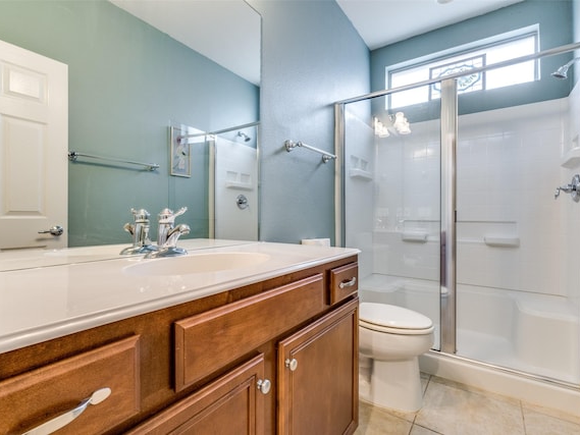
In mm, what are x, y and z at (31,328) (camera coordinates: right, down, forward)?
(-314, 135, 369)

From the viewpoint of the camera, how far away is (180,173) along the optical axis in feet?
3.87

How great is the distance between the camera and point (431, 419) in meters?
1.41

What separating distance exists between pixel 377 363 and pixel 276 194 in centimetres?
105

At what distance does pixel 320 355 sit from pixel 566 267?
2.17 m

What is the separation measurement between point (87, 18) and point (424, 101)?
216 cm

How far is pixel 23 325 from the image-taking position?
14.8 inches

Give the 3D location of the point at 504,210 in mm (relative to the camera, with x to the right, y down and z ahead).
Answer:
(1722, -58, 2313)

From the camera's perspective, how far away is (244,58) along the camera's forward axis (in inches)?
55.5

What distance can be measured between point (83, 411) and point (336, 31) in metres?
2.55

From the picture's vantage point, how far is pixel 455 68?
2630 millimetres

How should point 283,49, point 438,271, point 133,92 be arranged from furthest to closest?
point 438,271
point 283,49
point 133,92

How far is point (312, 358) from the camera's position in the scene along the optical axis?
0.92m

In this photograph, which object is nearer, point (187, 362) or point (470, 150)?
point (187, 362)

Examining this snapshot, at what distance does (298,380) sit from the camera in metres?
0.86

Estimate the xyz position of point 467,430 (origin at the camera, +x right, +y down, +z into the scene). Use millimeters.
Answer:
(815, 977, 1326)

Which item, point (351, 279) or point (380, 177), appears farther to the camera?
point (380, 177)

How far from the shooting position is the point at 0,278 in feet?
2.10

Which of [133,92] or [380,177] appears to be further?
[380,177]

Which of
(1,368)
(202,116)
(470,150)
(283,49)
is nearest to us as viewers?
(1,368)

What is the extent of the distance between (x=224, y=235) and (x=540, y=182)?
2.40 metres

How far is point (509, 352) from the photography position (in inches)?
74.3

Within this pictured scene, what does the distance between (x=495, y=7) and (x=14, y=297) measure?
3.30 meters
